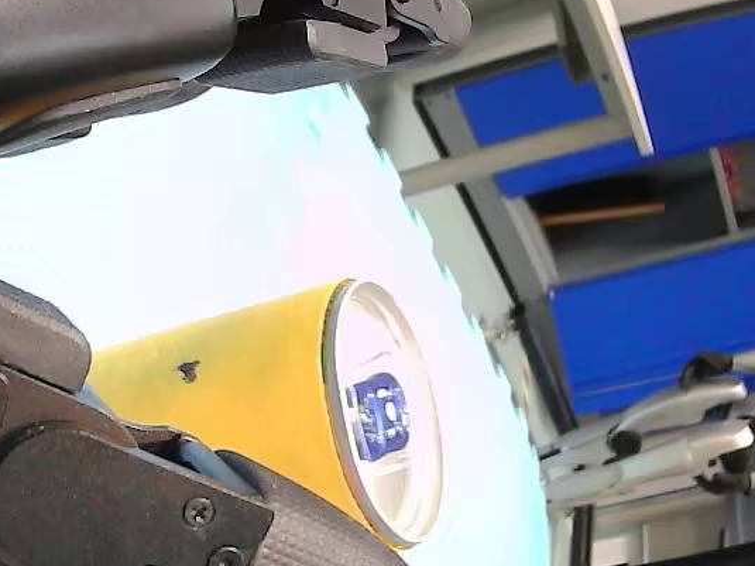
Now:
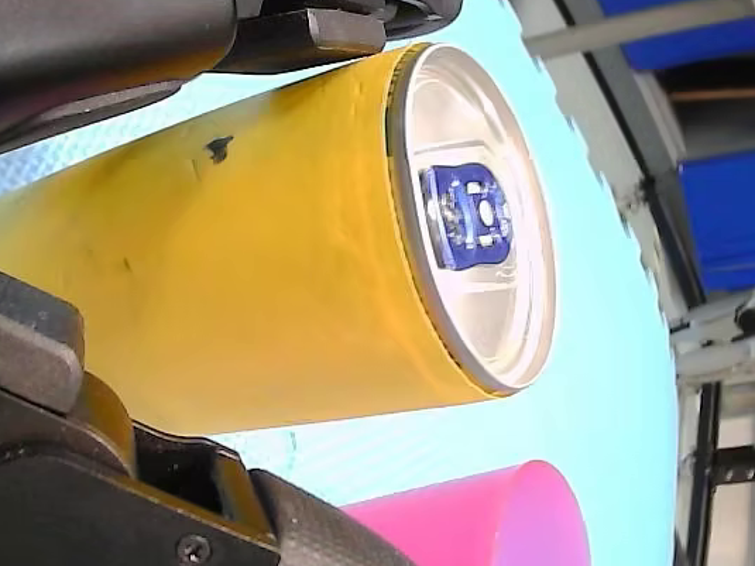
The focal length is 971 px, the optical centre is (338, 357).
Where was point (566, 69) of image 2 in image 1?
[437, 204]
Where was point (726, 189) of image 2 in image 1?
[598, 313]
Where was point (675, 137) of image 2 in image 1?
[546, 261]
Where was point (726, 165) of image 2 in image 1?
[598, 289]
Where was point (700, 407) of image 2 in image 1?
[572, 530]
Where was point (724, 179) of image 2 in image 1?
[596, 303]
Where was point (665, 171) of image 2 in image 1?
[535, 297]
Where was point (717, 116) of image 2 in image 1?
[590, 239]
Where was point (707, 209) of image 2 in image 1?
[578, 334]
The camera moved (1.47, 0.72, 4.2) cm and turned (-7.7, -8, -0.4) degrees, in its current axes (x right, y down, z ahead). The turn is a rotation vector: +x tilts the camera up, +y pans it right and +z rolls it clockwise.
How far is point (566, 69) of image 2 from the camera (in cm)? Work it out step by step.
Match in image 1: (437, 204)
Lens distortion: too large to triangulate
Depth ≈ 222.3 cm
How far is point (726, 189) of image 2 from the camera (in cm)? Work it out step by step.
Match in image 1: (598, 313)
Lens distortion: too large to triangulate
Depth ≈ 263.2 cm
